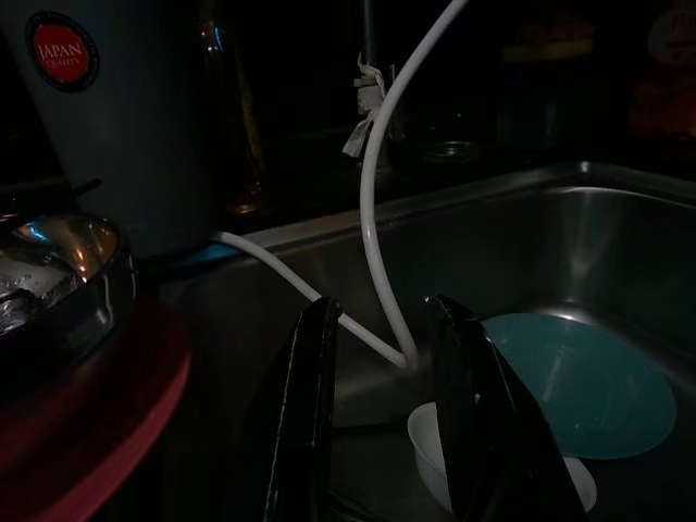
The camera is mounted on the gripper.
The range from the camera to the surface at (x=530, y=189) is 520 millimetres.
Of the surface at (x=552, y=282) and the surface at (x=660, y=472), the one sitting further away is the surface at (x=552, y=282).
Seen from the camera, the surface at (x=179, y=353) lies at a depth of 207 millimetres.
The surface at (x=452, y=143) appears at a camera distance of 575 millimetres.
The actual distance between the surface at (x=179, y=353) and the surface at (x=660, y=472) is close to 419 millimetres.
